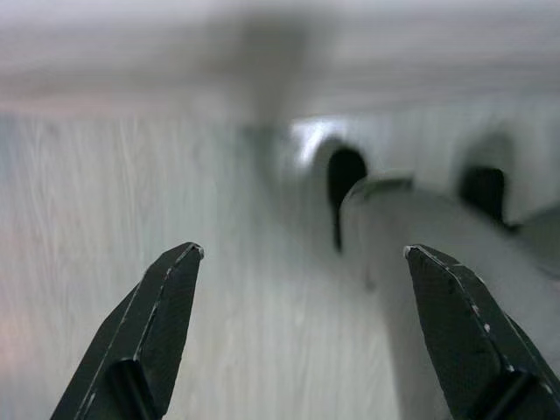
Judging by eye, pixel (318, 120) is 23.5 in from the camera.
The depth of pixel (473, 282) is 3.3 in.
Depth comparison of pixel (98, 343) and pixel (288, 329): the farther is pixel (288, 329).
Seen from the camera, pixel (170, 295) lies at a depth of 3.3 in.
